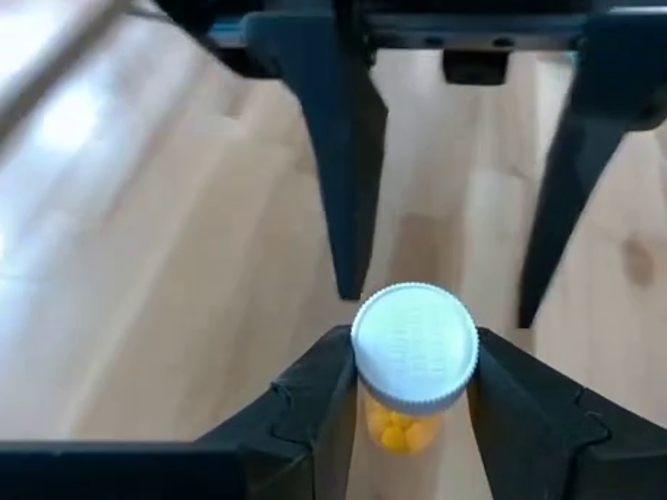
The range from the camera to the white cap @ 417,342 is 9.1cm.
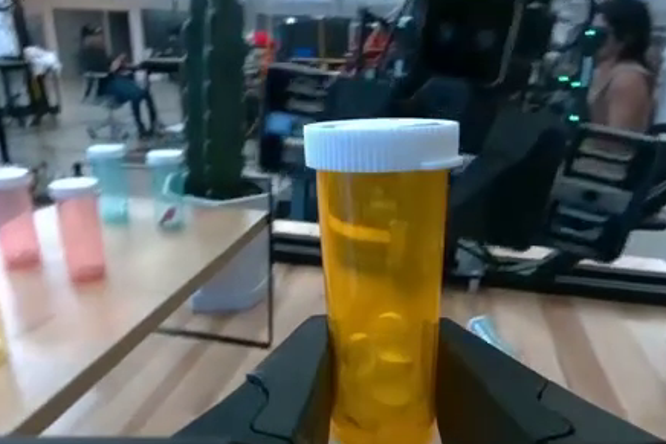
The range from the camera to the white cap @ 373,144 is 7.7cm.
